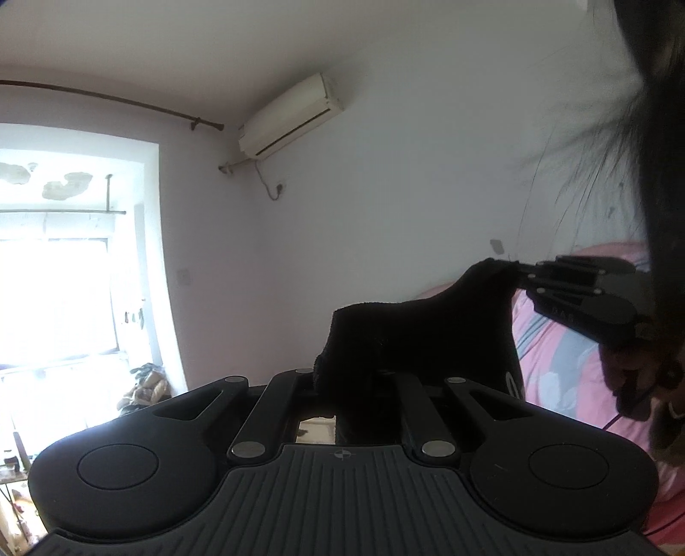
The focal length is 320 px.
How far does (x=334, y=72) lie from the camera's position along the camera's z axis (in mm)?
1709

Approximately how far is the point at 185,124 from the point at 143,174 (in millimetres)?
446

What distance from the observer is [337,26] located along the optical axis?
4.459 ft

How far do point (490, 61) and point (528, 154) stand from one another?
1.803 ft

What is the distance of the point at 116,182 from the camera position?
2.176 m

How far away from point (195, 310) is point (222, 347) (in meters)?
0.264

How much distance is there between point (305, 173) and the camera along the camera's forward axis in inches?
73.59

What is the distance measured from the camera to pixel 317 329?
6.022ft

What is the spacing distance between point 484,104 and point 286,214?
1336mm

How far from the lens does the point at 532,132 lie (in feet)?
3.781

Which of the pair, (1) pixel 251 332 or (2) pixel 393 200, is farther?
(1) pixel 251 332

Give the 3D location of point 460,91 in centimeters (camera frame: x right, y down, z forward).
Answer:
(57.3, -95.5, 132.1)

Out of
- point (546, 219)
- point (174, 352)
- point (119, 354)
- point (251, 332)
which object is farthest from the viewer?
point (119, 354)

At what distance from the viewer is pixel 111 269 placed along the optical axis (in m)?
2.462

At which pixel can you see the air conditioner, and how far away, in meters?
(291, 116), 1.691 meters

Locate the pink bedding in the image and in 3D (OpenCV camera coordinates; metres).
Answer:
(570,377), at (0.472, 0.201, 0.528)

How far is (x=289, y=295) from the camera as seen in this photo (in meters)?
1.949

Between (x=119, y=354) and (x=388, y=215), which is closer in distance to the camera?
(x=388, y=215)

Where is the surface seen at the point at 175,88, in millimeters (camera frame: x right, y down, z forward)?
(-1047, -1184, 1485)

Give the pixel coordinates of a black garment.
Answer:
[411, 338]
